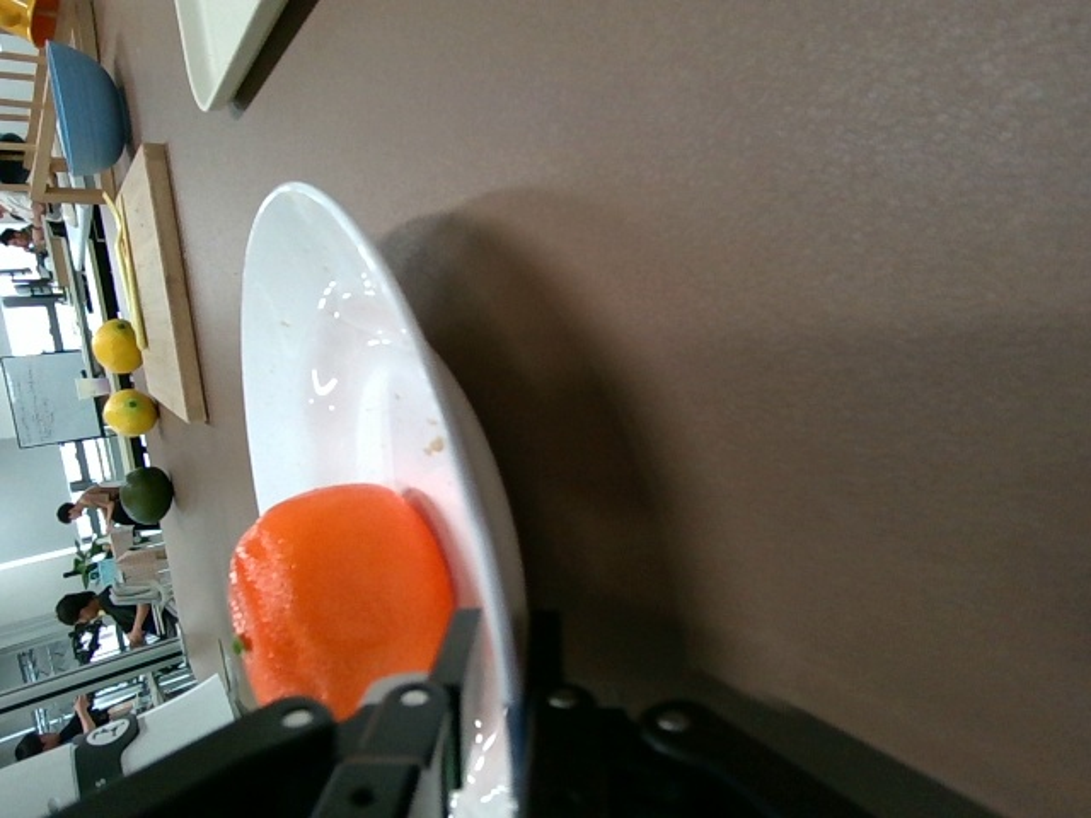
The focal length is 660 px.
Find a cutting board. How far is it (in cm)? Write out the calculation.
Pixel: (173, 367)
Edge pixels: (138, 148), (179, 417)
Apparent size = sqrt((179 - 138)^2 + (417 - 148)^2) = 272 px
Physical size: about 24.1 cm
Distance = focal length * physical size / apparent size = 660 * 24.1 / 272 = 58.5 cm
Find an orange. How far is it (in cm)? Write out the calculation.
Pixel: (343, 595)
Edge pixels: (237, 634), (446, 565)
Apparent size = sqrt((446 - 237)^2 + (634 - 565)^2) = 220 px
Physical size: about 5.7 cm
Distance = focal length * physical size / apparent size = 660 * 5.7 / 220 = 17.1 cm
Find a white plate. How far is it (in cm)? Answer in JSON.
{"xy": [353, 401], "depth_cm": 23.6}
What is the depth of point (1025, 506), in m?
0.09
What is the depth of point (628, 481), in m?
0.15
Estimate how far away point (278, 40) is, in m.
0.28
